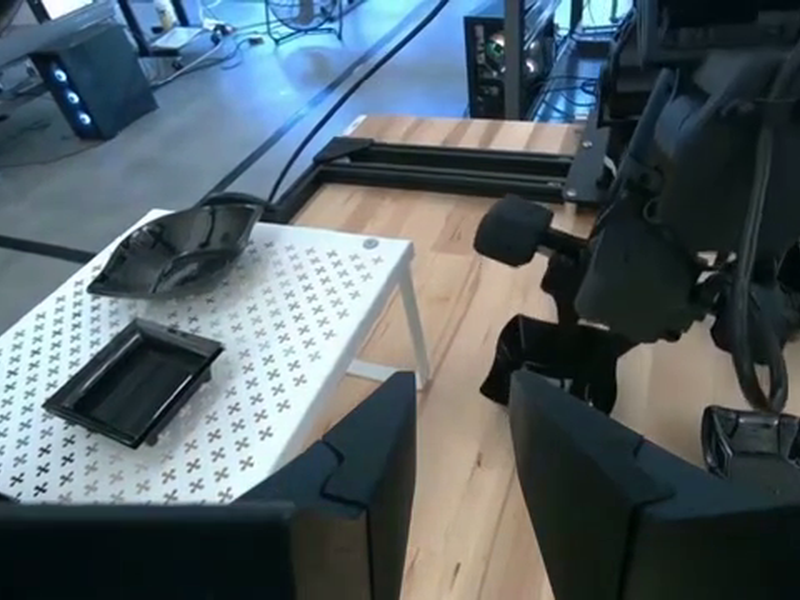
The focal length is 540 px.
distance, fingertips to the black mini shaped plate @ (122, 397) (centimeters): 22
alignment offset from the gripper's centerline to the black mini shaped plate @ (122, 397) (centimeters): left 15; down 8
